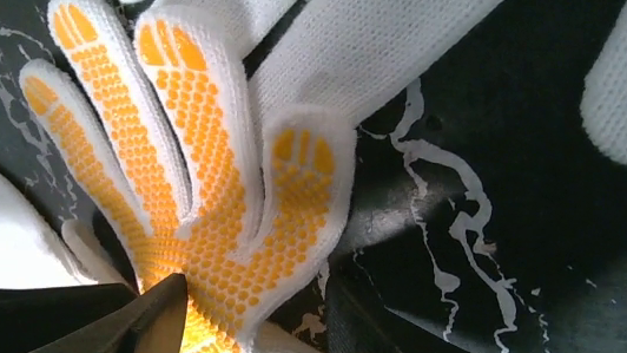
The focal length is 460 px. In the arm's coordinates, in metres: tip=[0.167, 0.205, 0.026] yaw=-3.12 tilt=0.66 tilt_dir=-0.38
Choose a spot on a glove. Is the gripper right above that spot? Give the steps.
Glove: pixel (172, 169)
Where the gripper would land: (255, 285)
Error right in the image ≈ -0.041 m
Error up in the image ≈ 0.025 m
Image right, in the arm's axes = (cos(yaw), sin(yaw)) = (cos(-3.12), sin(-3.12)) = (-1.000, -0.022)
Image up, in the arm's axes = (-sin(yaw), cos(yaw)) = (0.022, -1.000)
Move = error right × image right + error up × image up = -0.041 × (-1.000, -0.022) + 0.025 × (0.022, -1.000) = (0.042, -0.024) m
Target = tip + move = (0.167, 0.205) + (0.042, -0.024) = (0.209, 0.181) m
Length of the move = √(0.042² + (-0.024)²) = 0.048 m
Lined up (within 0.02 m)? 0.048 ≥ 0.02, so no
